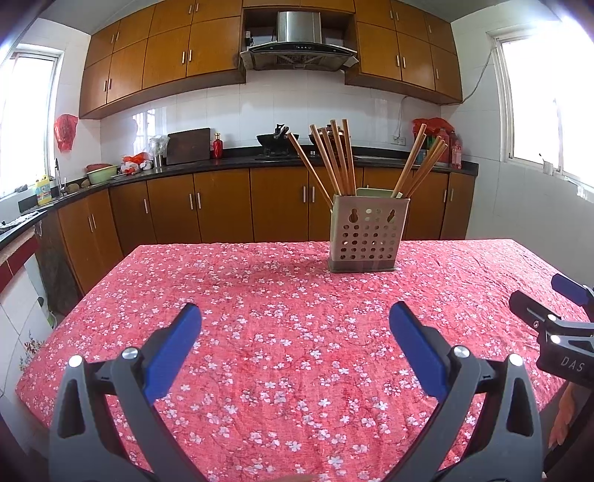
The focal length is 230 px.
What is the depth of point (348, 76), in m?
1.570
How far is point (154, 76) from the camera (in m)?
1.166
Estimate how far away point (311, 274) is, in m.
0.404
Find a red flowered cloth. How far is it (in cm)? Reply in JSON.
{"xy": [296, 377], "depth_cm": 21.1}
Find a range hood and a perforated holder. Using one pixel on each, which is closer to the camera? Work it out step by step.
Range hood: at (300, 47), depth ≈ 117.7 cm
Perforated holder: at (366, 225), depth ≈ 37.7 cm
Comparison: 37.7 < 117.7
Answer: perforated holder
